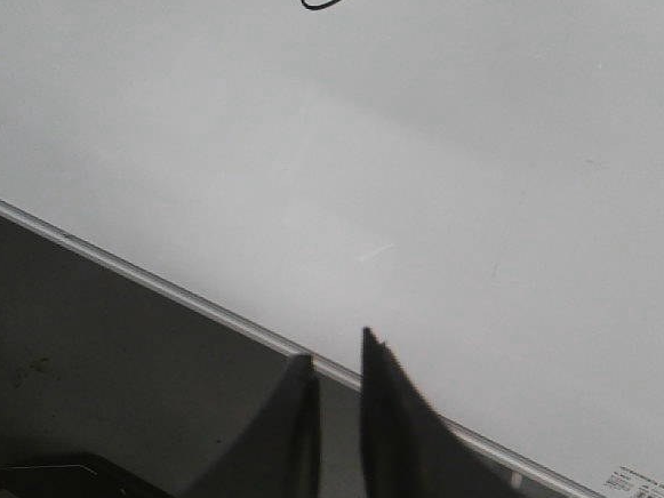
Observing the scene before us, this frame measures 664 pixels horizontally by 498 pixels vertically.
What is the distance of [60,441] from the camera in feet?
3.634

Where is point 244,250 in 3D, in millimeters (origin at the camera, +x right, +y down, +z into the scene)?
(-72, 1, 462)

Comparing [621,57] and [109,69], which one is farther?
[109,69]

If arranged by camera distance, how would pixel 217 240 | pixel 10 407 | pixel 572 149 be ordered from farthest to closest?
1. pixel 10 407
2. pixel 217 240
3. pixel 572 149

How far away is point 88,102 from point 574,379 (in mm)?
426

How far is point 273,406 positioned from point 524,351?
367 mm

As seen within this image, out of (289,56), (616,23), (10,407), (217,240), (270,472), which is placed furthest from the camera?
(10,407)

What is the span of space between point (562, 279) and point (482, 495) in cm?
33.9

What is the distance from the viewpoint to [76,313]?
1.202 metres

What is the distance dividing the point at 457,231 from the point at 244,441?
12.99 inches

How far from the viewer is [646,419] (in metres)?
0.409

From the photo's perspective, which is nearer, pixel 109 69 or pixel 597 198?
pixel 597 198

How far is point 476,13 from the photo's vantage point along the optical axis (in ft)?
1.054

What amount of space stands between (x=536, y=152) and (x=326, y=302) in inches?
7.90

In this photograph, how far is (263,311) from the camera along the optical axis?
0.488 meters

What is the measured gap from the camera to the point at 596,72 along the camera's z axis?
1.035ft

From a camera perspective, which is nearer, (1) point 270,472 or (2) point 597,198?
(1) point 270,472

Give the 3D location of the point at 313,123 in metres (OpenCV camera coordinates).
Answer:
(-0.013, -0.087, 0.388)

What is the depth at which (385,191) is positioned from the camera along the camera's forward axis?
0.394 m

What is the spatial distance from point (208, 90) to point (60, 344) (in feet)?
3.152

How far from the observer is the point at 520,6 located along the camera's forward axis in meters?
0.312

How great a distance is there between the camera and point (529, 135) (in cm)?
34.3

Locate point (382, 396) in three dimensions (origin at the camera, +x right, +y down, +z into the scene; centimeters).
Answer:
(0.9, 2.6, 9.8)
